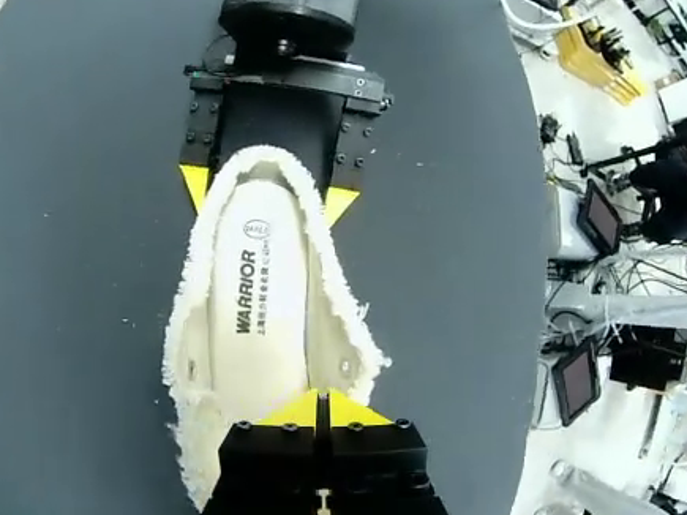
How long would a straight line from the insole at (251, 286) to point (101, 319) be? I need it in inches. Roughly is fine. roughly 5 in
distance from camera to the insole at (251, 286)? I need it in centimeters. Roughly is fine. roughly 20 cm
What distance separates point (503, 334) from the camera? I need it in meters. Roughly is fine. roughly 0.27 m
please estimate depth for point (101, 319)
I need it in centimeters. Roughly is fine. roughly 19 cm
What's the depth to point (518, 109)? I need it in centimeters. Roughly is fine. roughly 30 cm
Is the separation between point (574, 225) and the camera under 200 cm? yes
